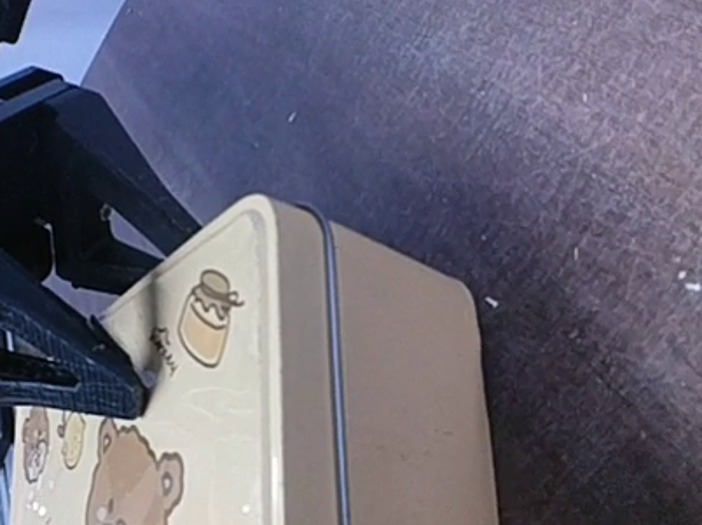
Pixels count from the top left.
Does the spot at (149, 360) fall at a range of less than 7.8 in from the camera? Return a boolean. true
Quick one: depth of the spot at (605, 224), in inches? 4.9 in
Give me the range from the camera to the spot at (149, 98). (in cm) 34.6 cm
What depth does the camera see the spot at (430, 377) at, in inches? 4.5 in
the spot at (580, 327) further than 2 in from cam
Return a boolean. true
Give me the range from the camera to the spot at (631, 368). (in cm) 11.1 cm
